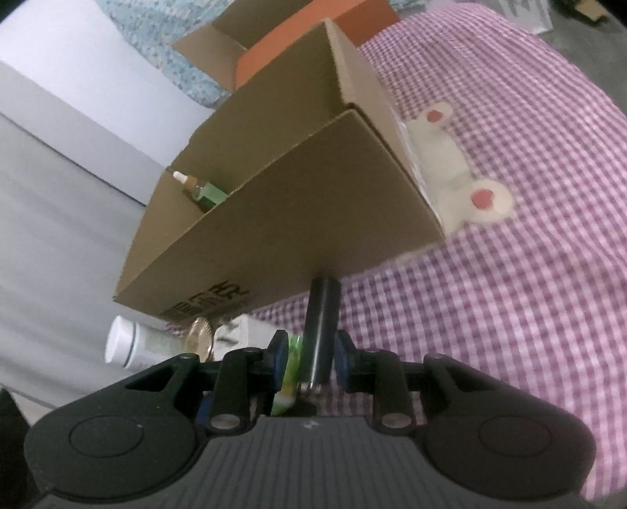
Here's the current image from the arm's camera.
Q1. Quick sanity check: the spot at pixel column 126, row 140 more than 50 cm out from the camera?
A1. yes

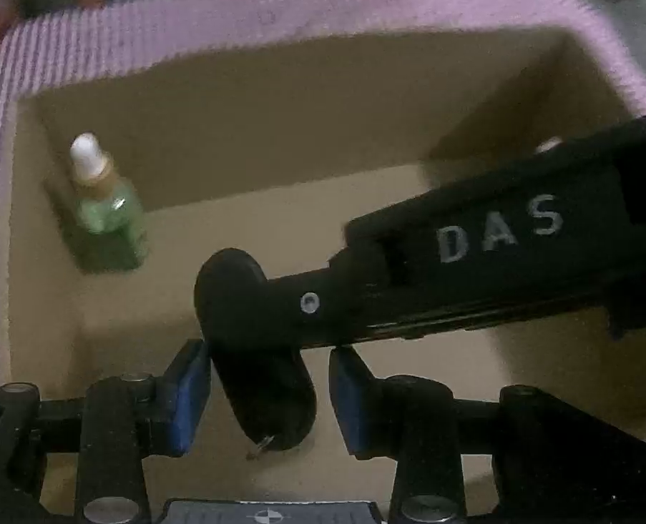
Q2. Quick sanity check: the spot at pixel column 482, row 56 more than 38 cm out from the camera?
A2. no

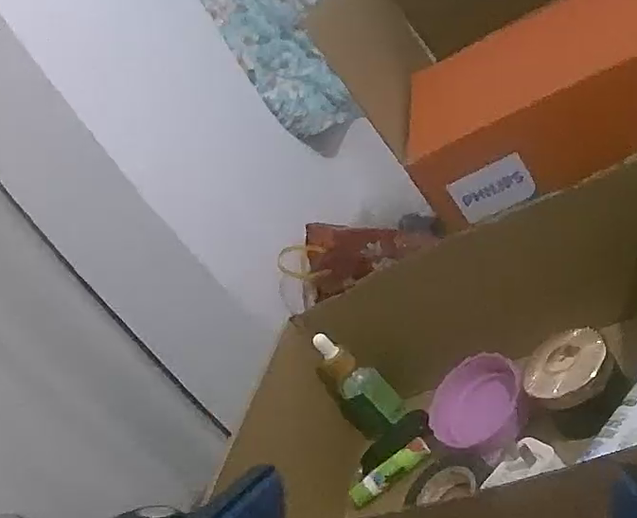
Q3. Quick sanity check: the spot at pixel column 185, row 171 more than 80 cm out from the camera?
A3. yes

